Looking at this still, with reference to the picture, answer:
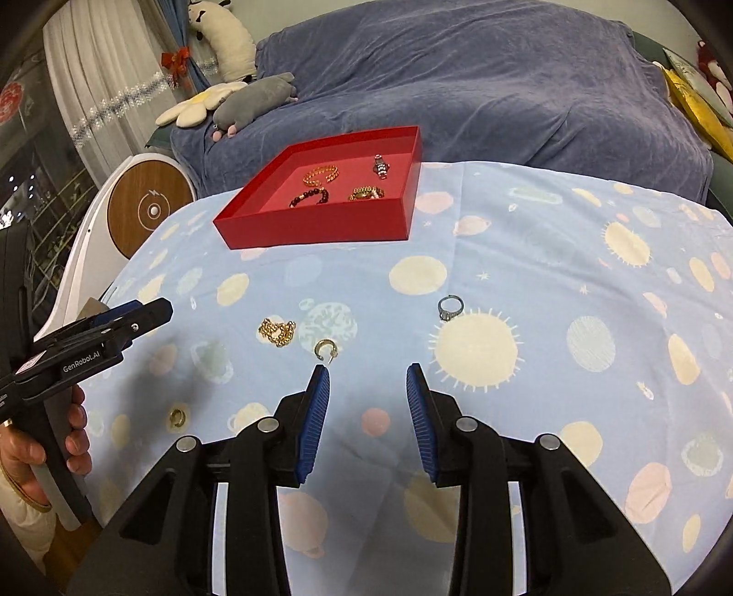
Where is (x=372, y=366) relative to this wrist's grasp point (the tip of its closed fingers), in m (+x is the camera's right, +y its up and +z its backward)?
(0.003, -0.013, -0.069)

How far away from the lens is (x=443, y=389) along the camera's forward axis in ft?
0.572

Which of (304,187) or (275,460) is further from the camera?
(304,187)

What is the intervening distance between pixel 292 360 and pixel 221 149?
1.144m

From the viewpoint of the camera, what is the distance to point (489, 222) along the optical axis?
26.4 centimetres

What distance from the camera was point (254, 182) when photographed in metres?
0.380

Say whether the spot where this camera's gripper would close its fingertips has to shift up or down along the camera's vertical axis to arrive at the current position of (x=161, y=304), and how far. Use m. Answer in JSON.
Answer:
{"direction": "up", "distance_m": 0.032}

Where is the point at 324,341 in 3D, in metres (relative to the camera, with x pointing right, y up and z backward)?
(-0.034, -0.034, -0.220)

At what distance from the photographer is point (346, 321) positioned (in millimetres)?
229

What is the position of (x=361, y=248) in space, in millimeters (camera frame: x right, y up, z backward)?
(-6, 50, -283)

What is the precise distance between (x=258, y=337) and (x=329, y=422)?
10.7cm

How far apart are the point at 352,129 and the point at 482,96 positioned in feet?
1.363

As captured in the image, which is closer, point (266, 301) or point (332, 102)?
point (266, 301)

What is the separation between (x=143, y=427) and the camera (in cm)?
19.4

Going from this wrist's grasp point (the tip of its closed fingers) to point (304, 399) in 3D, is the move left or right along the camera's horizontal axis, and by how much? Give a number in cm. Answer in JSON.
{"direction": "left", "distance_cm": 2.4}

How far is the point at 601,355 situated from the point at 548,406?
62 millimetres

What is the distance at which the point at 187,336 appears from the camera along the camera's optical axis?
262mm

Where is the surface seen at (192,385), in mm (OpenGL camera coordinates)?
(-163, -82, -218)

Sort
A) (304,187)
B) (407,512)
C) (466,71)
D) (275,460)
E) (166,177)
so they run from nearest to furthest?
1. (275,460)
2. (407,512)
3. (304,187)
4. (466,71)
5. (166,177)

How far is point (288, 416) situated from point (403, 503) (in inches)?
4.07

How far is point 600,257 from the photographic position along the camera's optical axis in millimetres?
202

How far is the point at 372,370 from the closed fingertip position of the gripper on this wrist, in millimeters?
69

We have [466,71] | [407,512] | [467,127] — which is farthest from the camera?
[466,71]

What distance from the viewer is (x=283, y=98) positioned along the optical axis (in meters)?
1.041

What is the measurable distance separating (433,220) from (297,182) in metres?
0.266

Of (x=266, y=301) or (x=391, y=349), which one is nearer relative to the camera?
(x=391, y=349)

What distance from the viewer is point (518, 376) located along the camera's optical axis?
166 millimetres
